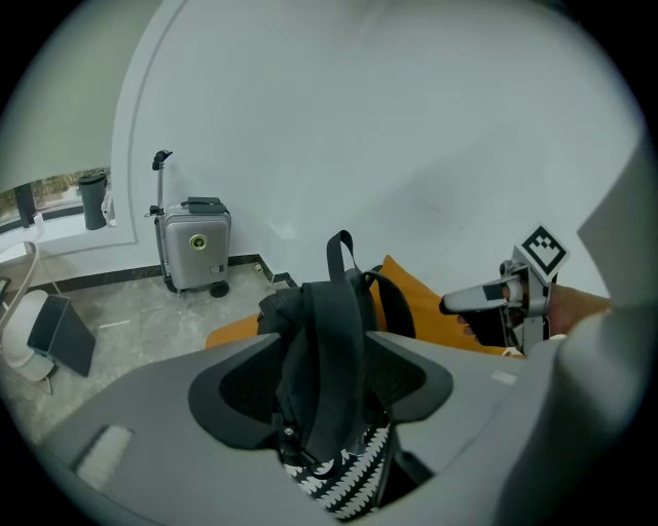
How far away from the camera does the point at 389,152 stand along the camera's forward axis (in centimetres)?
59.6

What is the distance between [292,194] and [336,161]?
0.417 m

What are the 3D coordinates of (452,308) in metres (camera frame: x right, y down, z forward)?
(0.167, 0.064, 0.170)

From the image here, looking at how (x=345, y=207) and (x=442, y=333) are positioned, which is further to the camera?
(x=345, y=207)

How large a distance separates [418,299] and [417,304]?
20mm

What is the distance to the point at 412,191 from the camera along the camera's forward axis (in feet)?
1.877

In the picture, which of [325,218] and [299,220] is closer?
[325,218]

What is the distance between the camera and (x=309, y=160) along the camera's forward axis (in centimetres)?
90.7

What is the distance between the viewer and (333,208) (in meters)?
0.852

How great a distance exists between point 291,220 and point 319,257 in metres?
0.373

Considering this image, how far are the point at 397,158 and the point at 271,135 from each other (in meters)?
0.731

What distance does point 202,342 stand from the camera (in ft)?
2.123

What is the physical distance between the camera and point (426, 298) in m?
0.466

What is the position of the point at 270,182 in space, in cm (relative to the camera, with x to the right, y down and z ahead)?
(-38.3, -53.4, 95.0)

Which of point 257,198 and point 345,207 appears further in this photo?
point 257,198

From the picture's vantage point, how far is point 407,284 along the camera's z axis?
0.506 meters

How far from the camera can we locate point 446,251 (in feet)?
1.723
